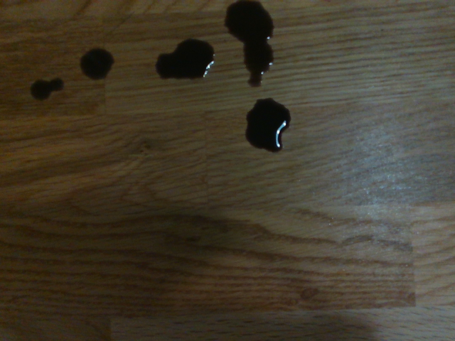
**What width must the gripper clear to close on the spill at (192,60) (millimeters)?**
20

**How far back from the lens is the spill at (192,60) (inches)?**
9.1

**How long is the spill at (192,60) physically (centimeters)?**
3.0

